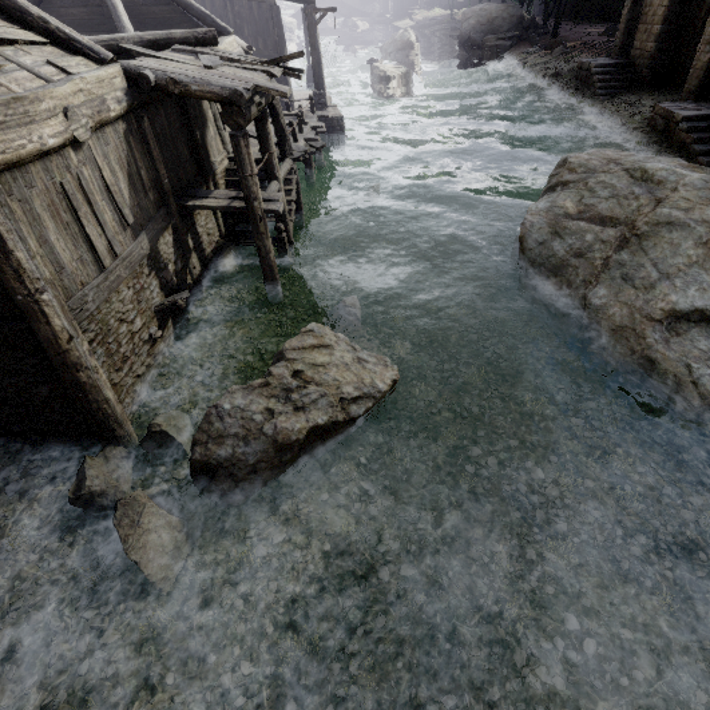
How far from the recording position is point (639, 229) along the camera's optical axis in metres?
9.76

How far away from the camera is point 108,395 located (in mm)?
7733

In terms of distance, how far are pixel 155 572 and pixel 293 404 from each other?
315 cm

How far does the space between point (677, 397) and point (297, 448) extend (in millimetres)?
7323

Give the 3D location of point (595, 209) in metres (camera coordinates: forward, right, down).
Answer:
(10.94, 6.35, -3.85)

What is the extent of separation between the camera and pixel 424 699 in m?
5.51

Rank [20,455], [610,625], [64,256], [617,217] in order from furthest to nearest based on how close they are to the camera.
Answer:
[617,217]
[20,455]
[64,256]
[610,625]

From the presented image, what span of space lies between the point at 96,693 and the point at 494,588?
5.43 meters

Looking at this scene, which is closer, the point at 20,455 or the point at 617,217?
the point at 20,455

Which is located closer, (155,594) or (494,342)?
(155,594)

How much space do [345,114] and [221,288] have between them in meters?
23.3

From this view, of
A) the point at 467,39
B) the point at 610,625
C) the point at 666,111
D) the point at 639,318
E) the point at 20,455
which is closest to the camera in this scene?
the point at 610,625

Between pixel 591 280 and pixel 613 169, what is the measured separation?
3.58m

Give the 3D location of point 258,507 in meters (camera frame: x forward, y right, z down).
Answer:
(7.53, -1.64, 2.61)

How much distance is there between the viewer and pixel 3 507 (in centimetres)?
741

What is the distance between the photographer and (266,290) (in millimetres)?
12624

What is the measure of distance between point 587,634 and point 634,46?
33.5 meters

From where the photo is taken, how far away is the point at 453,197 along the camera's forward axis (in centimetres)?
1772

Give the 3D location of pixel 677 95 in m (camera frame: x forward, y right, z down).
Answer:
(22.35, 17.66, -14.22)

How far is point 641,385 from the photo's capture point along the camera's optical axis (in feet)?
29.1

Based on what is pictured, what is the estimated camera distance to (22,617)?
629cm

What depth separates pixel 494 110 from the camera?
1102 inches

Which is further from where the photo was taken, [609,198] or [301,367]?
[609,198]
